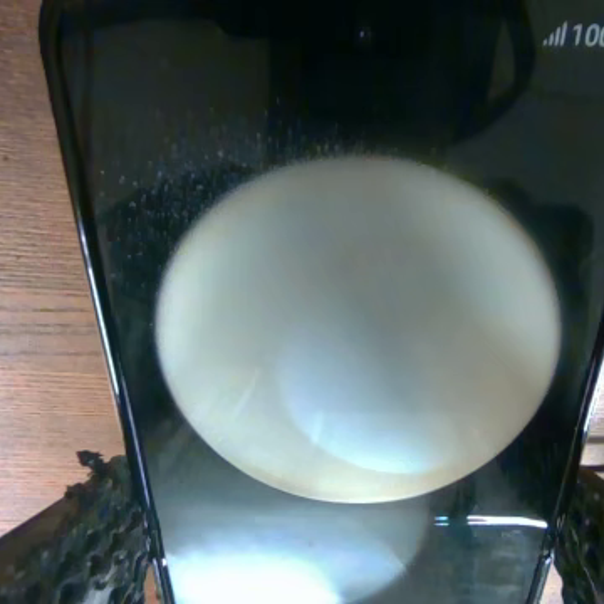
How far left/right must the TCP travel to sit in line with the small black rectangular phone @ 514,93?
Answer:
2 cm right
